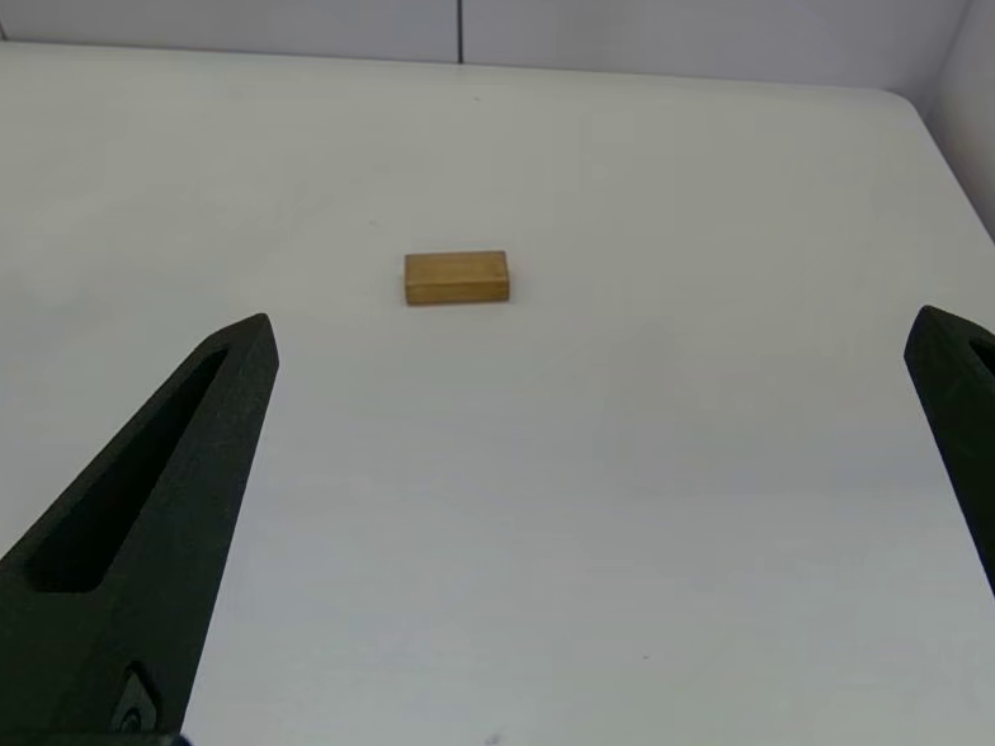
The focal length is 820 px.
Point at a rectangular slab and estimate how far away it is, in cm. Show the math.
Position in the image: (458, 277)
Edges: (403, 280), (507, 276)
Size in pixels = sqrt((507 - 403)^2 + (280 - 276)^2) = 104 px
True size: about 5.7 cm
Depth = focal length * true size / size in pixels = 820 * 5.7 / 104 = 44.9 cm
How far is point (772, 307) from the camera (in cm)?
45.6
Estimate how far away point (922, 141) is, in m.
0.59
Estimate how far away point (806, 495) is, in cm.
36.4
